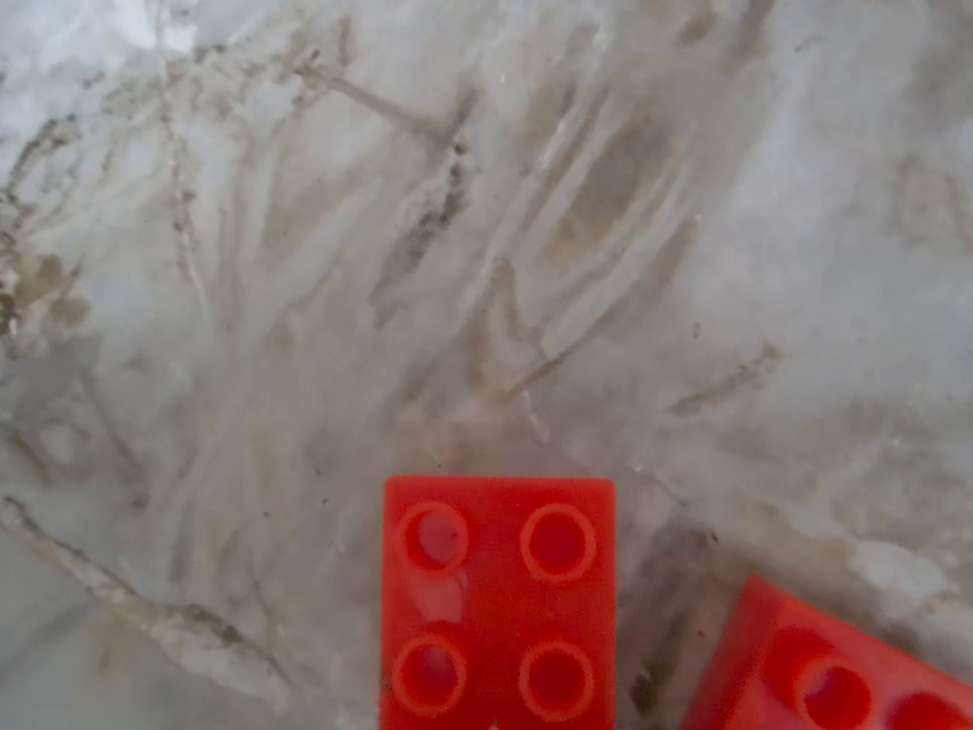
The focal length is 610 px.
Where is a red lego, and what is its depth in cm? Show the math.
Location: (498, 568)
Edge pixels: (380, 716), (614, 717)
Size in pixels = √((614 − 380)² + (717 − 716)²) = 234 px
Actual size ≈ 2.9 cm
Depth = focal length × actual size ÷ size in pixels = 610 × 2.9 ÷ 234 = 7.6 cm
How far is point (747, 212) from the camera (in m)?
0.098
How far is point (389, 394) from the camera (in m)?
0.106
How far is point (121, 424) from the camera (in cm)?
11.4
